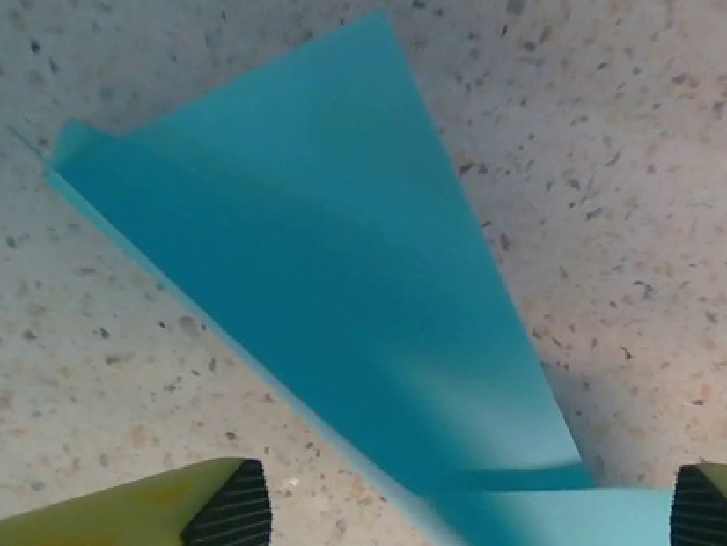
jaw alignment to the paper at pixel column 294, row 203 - left 4 cm and up 2 cm
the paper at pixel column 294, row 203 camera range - 14 cm
